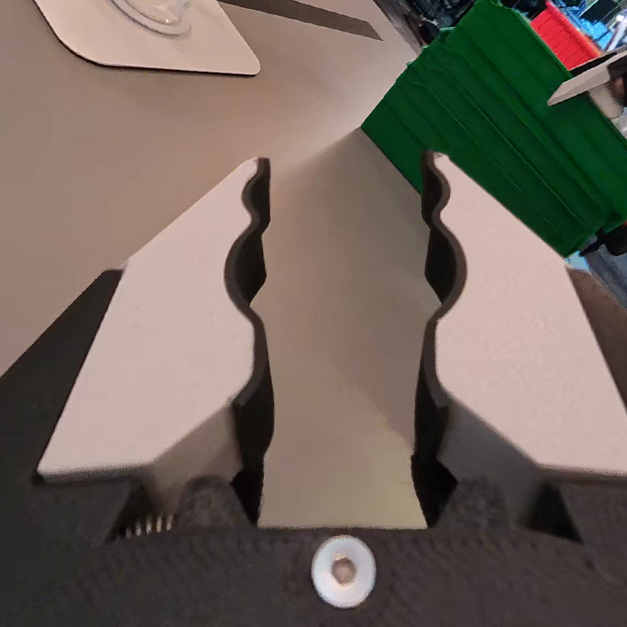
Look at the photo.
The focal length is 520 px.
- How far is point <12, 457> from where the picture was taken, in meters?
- That's 0.070 meters.
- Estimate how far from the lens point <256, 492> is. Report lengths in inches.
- Close to 12.2 inches.
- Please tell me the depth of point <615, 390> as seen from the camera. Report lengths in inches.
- Roughly 2.8 inches.
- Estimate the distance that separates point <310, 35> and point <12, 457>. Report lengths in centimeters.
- Approximately 72.8 centimeters.
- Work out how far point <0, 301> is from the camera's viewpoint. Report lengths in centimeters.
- Its depth is about 27.3 centimeters.
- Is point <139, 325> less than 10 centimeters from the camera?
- yep
